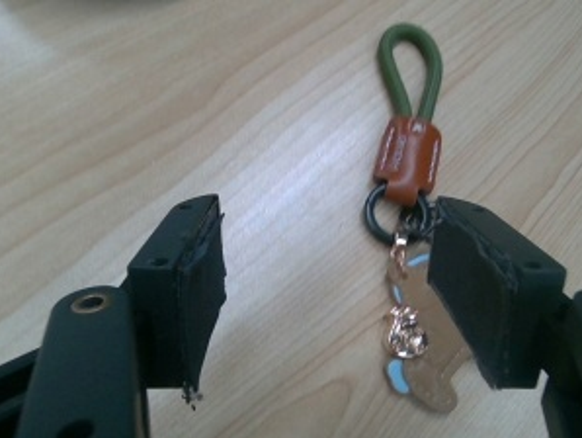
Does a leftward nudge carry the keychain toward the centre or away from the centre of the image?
toward the centre
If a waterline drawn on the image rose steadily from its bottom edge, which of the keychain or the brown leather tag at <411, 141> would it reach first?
the keychain
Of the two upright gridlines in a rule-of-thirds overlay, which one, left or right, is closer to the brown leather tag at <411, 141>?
right
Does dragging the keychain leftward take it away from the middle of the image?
no
